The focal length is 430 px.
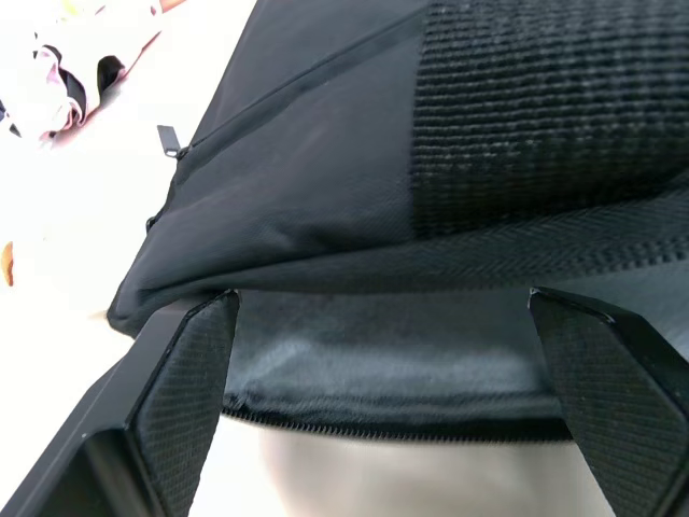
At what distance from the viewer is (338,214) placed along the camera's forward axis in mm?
79

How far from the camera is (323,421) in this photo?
0.397 feet

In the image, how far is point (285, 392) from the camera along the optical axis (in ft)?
0.411

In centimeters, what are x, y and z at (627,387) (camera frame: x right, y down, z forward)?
(4.5, 2.1, 6.6)

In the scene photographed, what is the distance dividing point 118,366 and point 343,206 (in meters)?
0.046

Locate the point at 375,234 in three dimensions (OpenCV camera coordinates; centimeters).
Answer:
(0.5, -0.4, 7.4)

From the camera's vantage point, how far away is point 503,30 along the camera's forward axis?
0.062 metres

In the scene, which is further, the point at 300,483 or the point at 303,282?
the point at 300,483

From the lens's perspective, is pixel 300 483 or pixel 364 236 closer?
pixel 364 236

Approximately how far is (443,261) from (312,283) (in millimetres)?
27

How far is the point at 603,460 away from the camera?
0.072 m

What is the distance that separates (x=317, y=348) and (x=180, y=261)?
0.140ft

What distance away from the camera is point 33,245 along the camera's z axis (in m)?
0.263

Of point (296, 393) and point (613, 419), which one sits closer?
point (613, 419)

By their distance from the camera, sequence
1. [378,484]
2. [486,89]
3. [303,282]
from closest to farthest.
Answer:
[486,89]
[303,282]
[378,484]

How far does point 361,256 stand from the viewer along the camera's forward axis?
77 millimetres

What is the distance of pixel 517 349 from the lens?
0.326 feet

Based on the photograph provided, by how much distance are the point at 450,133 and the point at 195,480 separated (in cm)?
7.2

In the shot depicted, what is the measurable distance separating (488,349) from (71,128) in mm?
474

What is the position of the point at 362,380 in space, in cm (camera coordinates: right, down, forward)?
(0.5, 3.4, 11.7)

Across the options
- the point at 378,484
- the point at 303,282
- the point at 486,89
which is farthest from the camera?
the point at 378,484

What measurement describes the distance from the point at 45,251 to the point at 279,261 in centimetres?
24.5

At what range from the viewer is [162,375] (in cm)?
6.3
